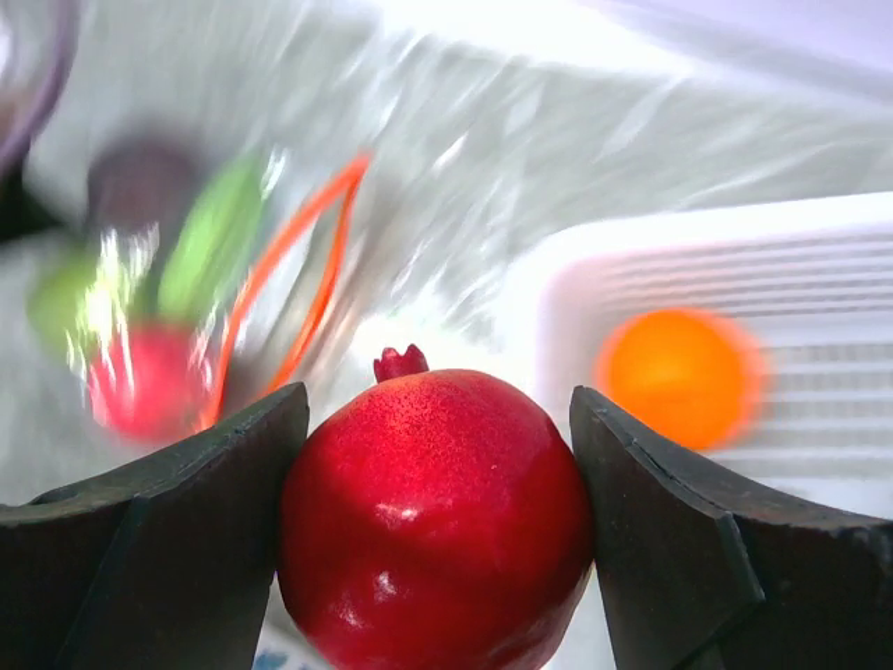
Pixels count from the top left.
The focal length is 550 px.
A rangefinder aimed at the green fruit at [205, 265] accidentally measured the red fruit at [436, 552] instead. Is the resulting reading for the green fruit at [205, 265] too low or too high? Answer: Too low.
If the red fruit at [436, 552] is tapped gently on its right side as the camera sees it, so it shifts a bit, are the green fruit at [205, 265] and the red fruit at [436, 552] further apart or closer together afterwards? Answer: Closer together.
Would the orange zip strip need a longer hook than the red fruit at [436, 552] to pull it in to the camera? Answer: Yes.
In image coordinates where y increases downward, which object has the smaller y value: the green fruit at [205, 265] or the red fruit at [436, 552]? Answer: The green fruit.
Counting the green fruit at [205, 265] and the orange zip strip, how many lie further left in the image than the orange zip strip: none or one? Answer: One.
